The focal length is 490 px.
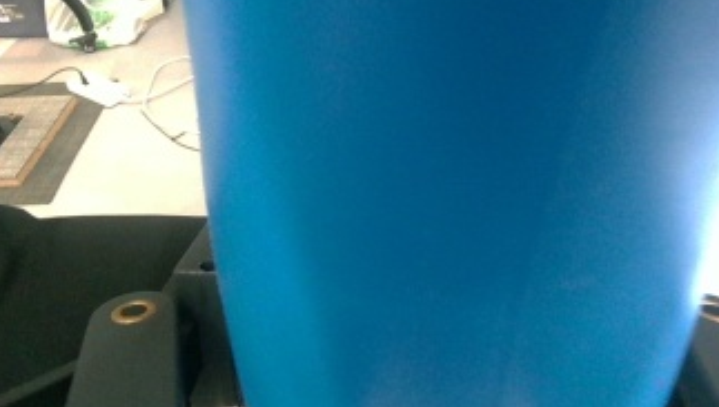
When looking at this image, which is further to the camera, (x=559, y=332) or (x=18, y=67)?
(x=18, y=67)

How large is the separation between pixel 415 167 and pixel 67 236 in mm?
453

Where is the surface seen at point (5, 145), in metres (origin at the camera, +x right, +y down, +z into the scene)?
(-1.308, -0.214, 1.739)

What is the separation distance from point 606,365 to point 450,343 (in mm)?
20

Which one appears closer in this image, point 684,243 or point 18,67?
point 684,243

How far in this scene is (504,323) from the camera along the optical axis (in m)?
0.051

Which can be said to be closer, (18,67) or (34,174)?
(34,174)

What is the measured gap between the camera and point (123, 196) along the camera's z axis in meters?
1.541

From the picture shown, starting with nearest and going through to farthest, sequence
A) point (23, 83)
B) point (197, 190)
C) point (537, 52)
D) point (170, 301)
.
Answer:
point (537, 52) → point (170, 301) → point (197, 190) → point (23, 83)

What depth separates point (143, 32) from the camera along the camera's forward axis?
99.62 inches

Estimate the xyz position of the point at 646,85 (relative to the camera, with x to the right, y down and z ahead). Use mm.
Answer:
(24, -10, 41)

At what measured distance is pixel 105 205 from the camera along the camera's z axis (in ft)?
4.956

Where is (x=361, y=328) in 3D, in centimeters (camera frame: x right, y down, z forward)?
(0.0, 1.3, 5.2)

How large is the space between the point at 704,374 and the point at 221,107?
0.223ft

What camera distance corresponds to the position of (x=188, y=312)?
0.078 metres

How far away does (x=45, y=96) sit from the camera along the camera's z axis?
2.004m

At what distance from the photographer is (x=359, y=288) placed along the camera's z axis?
5.0 centimetres

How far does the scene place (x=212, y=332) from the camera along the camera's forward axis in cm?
7.8

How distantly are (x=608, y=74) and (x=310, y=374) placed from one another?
0.045m

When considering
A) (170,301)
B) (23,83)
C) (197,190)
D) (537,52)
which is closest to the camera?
(537,52)

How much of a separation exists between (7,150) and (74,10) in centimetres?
105.8

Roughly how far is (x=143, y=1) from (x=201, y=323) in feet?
10.480

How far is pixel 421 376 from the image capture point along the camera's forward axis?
5.5 centimetres
